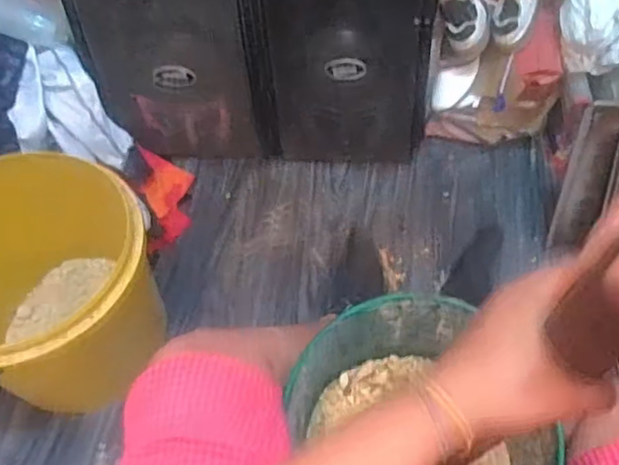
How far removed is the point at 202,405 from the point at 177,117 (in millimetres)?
650

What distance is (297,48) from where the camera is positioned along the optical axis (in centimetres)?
100.2

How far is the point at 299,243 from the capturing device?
1.129 metres

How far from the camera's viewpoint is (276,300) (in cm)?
106.9

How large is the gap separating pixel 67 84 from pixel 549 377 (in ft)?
2.985

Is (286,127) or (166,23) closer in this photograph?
(166,23)

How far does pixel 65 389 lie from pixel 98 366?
5.4 centimetres

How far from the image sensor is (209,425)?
56.7 centimetres

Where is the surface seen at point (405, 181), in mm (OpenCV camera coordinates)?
(190, -102, 1165)

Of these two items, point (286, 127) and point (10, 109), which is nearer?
point (10, 109)

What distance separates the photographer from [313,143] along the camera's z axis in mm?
1154

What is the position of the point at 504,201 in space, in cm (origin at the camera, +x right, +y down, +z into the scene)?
(38.5, -6.2, 115.5)

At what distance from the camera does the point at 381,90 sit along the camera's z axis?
103.4cm

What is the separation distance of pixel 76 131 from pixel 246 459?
0.697 m

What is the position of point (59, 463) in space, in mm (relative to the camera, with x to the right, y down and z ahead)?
(-353, 326, 967)

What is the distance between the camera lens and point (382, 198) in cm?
115.2

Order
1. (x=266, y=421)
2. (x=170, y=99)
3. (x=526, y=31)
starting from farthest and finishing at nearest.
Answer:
(x=170, y=99)
(x=526, y=31)
(x=266, y=421)

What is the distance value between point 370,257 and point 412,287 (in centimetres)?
9.7

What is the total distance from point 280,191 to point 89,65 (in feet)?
1.291

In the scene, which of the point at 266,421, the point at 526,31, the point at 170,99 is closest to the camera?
the point at 266,421

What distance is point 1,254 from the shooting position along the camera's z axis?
0.820 metres

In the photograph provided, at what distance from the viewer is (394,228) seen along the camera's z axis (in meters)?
1.129
